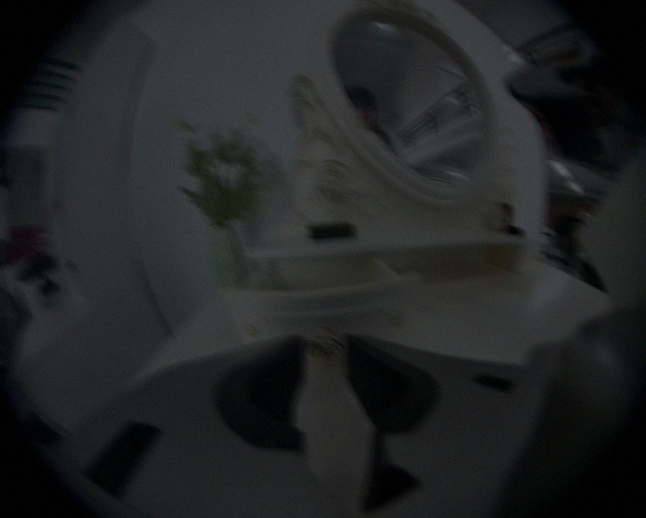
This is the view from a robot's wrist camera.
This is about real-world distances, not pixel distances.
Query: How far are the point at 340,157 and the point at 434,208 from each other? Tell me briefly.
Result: I get 21.9 centimeters.
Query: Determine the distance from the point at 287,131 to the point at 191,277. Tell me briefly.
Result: That's roughly 47.0 centimeters.
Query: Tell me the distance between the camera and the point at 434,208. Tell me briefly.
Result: Looks like 27.2 centimeters.
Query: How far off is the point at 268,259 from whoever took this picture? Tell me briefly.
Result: Close to 18.6 centimeters.
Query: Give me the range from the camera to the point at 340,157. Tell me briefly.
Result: 25.7 centimeters or so.
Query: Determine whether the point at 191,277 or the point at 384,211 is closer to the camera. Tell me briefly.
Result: The point at 384,211, by the look of it.
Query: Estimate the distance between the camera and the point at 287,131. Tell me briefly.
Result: 25.0 centimeters from the camera.
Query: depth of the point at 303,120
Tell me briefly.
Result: It's 23.9 centimeters away.
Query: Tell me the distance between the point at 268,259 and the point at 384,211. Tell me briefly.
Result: Roughly 22.9 centimeters in a straight line.
